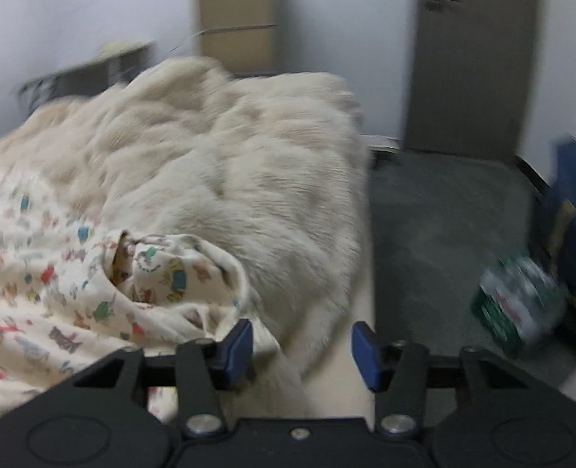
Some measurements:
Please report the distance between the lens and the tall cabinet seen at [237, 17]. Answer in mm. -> Depth: 1309 mm.
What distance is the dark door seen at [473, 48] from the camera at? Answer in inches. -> About 58.2 in.
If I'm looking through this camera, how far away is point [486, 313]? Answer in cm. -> It's 87.6 cm away.
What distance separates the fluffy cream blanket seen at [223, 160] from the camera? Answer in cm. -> The depth is 43.2 cm.
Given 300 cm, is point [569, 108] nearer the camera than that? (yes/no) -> yes
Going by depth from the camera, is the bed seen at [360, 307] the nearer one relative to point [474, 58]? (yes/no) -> yes
